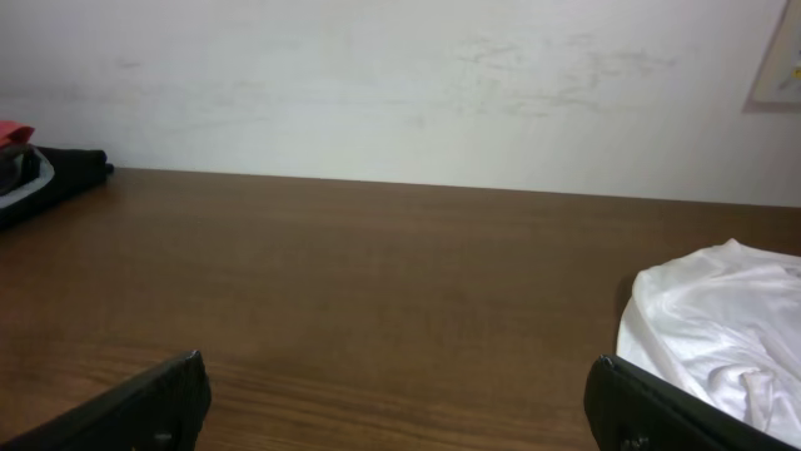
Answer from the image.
The gap between the jaw tips and the white cloth at <710, 325> is about 356 millimeters.
